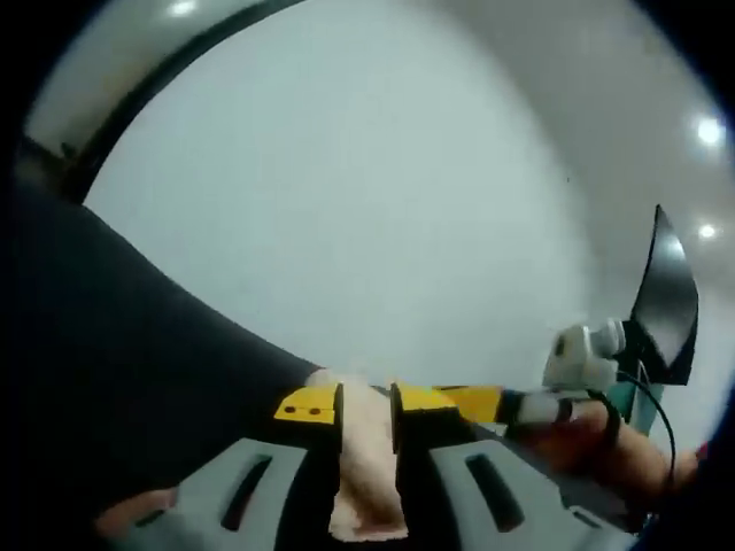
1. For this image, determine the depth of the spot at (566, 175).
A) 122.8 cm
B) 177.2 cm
A
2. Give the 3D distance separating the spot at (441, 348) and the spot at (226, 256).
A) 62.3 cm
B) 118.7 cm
A
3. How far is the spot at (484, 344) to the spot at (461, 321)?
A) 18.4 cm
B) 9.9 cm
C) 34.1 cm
A
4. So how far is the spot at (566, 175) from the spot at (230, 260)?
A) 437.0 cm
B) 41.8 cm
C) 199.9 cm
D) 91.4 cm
C
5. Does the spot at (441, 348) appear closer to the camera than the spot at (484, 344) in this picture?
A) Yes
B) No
A
